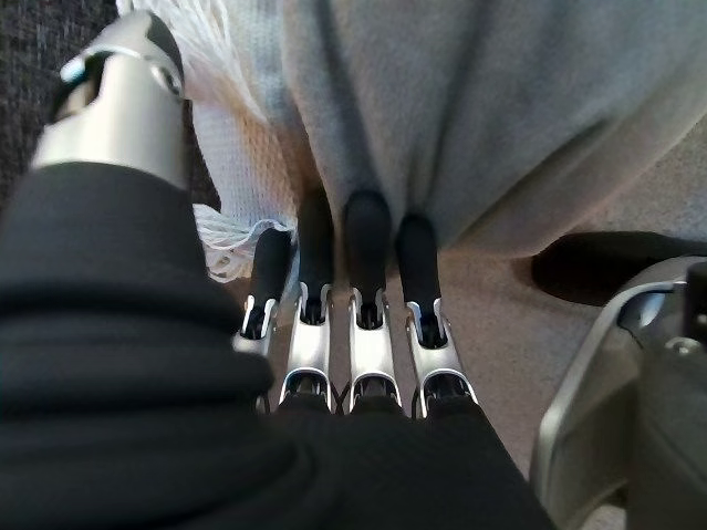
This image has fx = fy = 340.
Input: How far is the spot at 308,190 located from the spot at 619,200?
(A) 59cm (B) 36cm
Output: (B) 36cm
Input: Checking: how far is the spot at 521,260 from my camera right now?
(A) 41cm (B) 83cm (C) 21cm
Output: (A) 41cm
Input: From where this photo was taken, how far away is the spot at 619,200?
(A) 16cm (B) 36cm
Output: (B) 36cm
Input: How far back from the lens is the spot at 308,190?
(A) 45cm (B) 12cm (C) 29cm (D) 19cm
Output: (B) 12cm
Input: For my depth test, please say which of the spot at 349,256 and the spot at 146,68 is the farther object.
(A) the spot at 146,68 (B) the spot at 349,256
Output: (B) the spot at 349,256
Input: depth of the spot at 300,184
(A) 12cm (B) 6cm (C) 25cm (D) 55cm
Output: (A) 12cm
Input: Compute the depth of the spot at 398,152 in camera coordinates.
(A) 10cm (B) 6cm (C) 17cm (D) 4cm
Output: (A) 10cm
